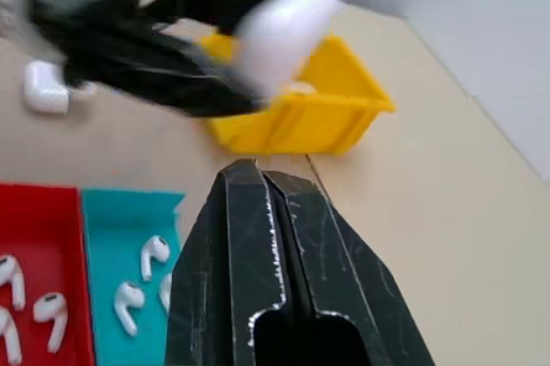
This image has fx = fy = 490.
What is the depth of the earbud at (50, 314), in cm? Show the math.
Physical size ≈ 3.1 cm
Edge pixels: (50, 293), (50, 353)
Apparent size = 353 − 293 = 60 px
Distance = focal length × physical size / apparent size = 490 × 3.1 / 60 = 25.3 cm
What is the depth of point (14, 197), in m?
0.287
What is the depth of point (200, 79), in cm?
15.2
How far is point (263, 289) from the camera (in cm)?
6.0
